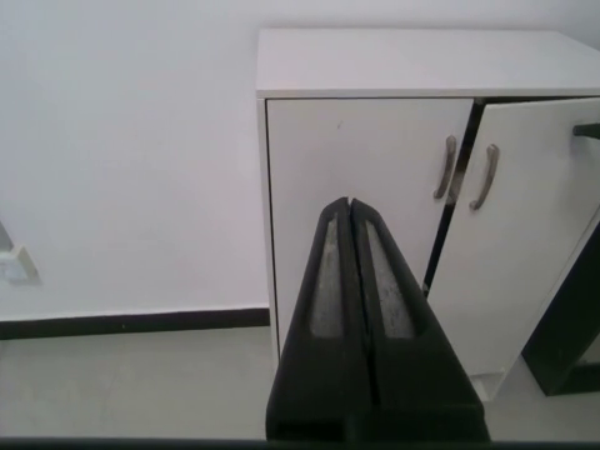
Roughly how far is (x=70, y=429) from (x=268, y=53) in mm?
950

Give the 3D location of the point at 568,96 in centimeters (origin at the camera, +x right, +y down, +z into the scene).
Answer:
(34.8, -16.7, 51.9)

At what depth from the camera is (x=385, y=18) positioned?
2.338 ft

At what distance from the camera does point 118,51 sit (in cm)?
72.2

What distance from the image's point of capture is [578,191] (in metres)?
0.608

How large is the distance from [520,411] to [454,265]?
2.036 feet

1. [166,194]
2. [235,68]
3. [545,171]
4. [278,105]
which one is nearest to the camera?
[278,105]

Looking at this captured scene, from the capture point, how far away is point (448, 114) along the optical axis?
0.509 meters

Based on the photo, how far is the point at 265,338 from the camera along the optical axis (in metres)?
1.155

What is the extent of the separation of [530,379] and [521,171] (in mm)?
774

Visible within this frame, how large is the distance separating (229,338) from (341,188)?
745mm

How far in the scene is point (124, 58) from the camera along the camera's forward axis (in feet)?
2.396

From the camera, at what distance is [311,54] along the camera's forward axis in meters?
0.573

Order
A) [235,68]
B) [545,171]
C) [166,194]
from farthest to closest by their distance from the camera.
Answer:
[166,194]
[235,68]
[545,171]

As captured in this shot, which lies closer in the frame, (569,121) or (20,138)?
(569,121)

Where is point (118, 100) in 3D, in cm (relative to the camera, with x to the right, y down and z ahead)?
(-33.6, -23.0, 77.4)

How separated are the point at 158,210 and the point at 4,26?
0.411 meters

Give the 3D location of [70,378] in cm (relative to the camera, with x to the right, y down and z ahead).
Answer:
(-59.8, 40.0, 108.5)

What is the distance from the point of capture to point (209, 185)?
89.5 cm

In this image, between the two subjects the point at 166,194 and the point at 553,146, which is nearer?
the point at 553,146

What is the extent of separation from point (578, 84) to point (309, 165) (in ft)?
1.170

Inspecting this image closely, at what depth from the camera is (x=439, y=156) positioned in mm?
547

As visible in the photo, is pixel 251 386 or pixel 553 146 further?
pixel 251 386
